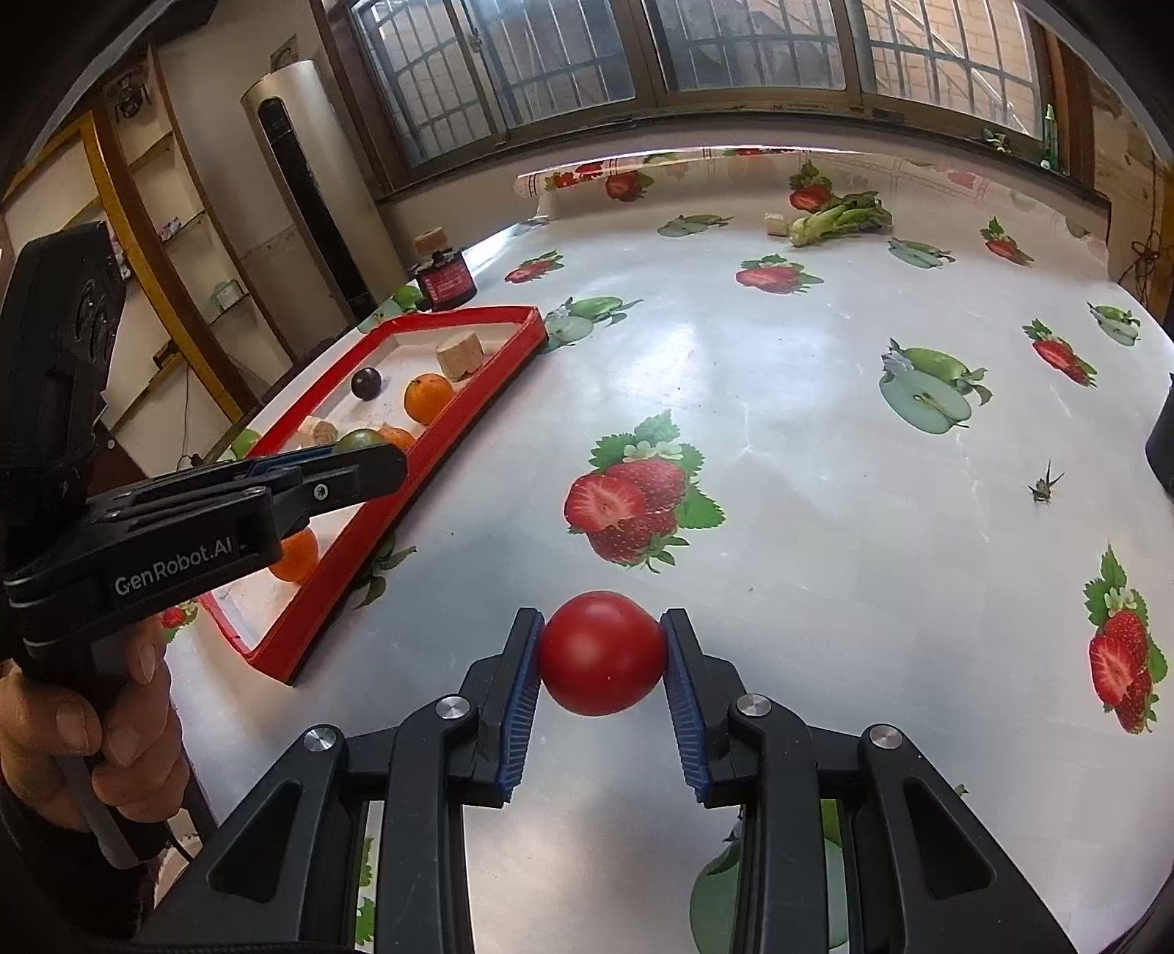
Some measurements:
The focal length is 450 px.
Operator: Estimate the distance between the camera and the red tomato near (x=601, y=650). Give it in cm. Return JSON.
Robot: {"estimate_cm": 10.4}
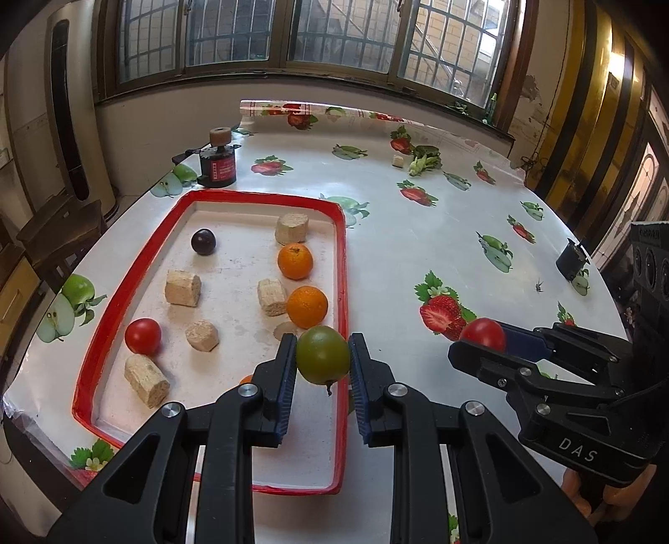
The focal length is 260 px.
Operator: Estimate the distance between the camera and the red tray. Give it in cm. Return JSON.
Robot: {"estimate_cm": 17.2}
